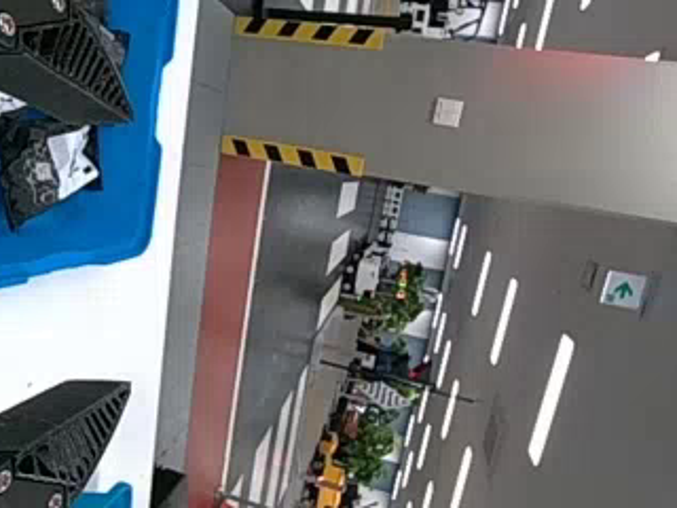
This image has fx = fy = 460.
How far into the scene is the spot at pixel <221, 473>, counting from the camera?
about 12.3 feet
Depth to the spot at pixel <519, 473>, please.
about 16.4 feet
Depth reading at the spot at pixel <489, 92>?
about 7.3 feet
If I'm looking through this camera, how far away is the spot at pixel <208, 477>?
about 11.3 feet
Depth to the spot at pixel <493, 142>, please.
about 7.4 feet
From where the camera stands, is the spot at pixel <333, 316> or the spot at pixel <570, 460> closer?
the spot at pixel <570, 460>
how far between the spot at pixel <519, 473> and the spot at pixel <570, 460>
about 4.2 feet
